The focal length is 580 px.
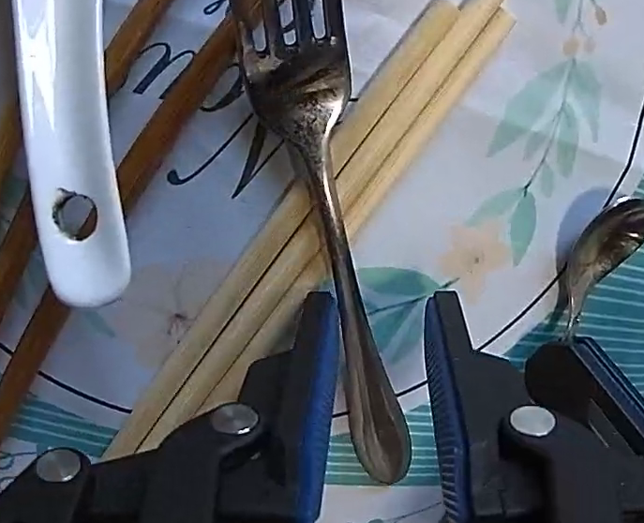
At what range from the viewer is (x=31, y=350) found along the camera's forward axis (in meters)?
0.12

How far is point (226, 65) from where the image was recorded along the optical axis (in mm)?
105

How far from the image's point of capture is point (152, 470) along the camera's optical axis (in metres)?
0.08

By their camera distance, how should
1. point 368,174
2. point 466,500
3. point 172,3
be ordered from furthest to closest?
1. point 368,174
2. point 172,3
3. point 466,500

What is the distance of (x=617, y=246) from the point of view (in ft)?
0.47

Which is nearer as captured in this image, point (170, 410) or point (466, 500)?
point (466, 500)

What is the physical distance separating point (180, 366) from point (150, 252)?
0.094ft

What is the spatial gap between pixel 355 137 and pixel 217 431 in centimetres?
6.6

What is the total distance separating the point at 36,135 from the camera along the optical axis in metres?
0.07

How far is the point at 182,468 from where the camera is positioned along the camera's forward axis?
2.93 inches

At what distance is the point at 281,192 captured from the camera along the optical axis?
0.393 feet

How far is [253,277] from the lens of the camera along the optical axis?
124mm

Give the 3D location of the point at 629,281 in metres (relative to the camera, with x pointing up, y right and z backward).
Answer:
(-0.010, 0.100, -0.170)

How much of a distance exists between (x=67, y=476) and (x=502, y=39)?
0.402 ft

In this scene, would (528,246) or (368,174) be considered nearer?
(368,174)

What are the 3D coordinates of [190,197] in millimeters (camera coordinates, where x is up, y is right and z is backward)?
(13, -27, -116)

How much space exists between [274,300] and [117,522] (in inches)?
2.54

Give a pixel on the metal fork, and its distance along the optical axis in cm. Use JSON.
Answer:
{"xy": [305, 93], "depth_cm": 10.6}
